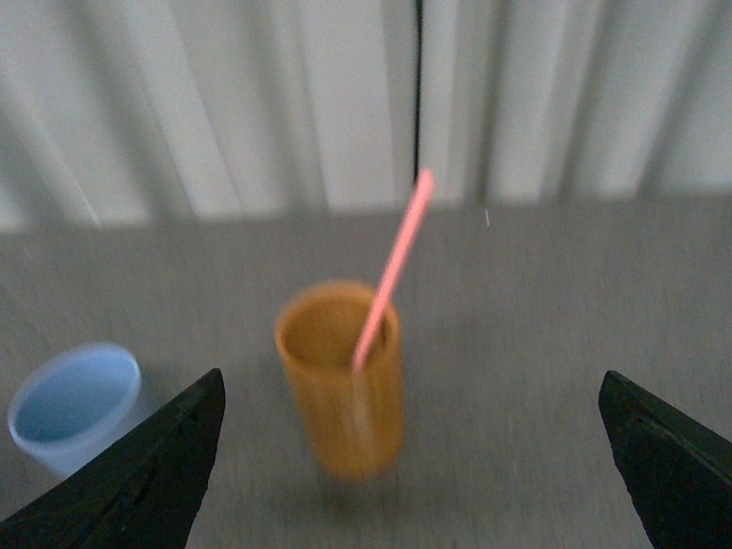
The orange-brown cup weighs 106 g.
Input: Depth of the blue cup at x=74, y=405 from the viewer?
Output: 33.2 centimetres
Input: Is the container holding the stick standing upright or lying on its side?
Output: It is standing upright.
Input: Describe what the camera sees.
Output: An orange-brown cup with a pink stick in it stands on a dark grey surface, with a light blue cup to its left. A pale grey curtain-like backdrop hangs behind them, and two black gripper fingers reach in from the lower corners.
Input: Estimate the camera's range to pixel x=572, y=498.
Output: 31.5 centimetres
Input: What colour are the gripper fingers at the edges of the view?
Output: Black
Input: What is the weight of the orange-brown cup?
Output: 106 g
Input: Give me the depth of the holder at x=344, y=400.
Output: 27.2 centimetres
